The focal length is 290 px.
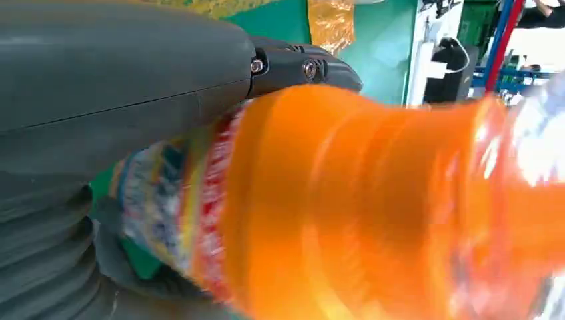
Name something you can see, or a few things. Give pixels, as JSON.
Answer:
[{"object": "bottle", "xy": [373, 207]}]

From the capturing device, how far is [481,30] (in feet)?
5.38

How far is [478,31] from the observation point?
1.65 metres

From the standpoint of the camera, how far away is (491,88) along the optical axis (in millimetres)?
1639

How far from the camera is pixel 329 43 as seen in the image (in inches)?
15.93
